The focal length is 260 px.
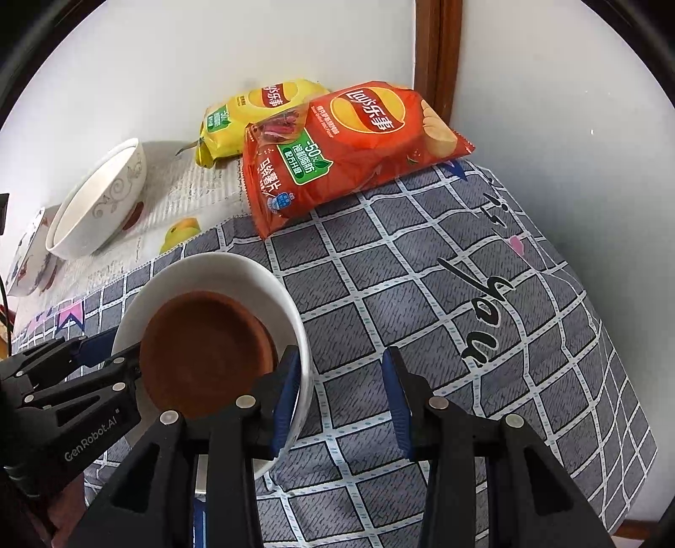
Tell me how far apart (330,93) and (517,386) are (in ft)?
0.909

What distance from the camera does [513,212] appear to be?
195 millimetres

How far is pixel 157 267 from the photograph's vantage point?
0.635ft

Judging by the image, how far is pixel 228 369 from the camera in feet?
0.368

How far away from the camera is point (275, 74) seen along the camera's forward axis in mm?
277

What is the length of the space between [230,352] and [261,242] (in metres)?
0.105

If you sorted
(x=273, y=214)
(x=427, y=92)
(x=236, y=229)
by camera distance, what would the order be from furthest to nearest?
(x=427, y=92)
(x=236, y=229)
(x=273, y=214)

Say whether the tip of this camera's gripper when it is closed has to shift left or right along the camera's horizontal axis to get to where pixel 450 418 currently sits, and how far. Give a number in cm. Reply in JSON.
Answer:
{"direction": "right", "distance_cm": 3.0}

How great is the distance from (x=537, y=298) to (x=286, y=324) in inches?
6.30

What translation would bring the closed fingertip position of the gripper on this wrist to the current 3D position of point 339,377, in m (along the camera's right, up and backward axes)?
(-0.003, -0.016, -0.016)

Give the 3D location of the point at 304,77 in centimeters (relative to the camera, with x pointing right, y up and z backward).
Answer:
(-5.8, 31.8, -29.5)

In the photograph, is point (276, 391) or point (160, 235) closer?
point (276, 391)

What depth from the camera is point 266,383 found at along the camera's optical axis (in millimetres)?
84

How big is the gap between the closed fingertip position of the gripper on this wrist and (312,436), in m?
0.047

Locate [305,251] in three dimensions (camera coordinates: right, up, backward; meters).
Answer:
(-0.028, 0.027, -0.192)

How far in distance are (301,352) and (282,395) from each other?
0.024 m

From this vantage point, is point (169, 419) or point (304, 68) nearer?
point (169, 419)

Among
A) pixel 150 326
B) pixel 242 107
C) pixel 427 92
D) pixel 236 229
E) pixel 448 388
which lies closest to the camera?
pixel 150 326

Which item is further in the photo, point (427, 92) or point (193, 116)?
point (427, 92)

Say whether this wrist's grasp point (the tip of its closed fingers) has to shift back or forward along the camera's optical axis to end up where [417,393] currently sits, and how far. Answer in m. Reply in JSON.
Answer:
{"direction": "back", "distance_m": 0.050}

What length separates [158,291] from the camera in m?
0.124

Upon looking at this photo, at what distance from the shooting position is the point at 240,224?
0.655 ft

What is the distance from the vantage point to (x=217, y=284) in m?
0.131

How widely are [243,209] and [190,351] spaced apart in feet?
0.475

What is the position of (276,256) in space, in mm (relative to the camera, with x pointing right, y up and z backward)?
(-49, 23, -189)

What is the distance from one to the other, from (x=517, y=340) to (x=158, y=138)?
497 millimetres

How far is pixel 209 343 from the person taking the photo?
0.371ft
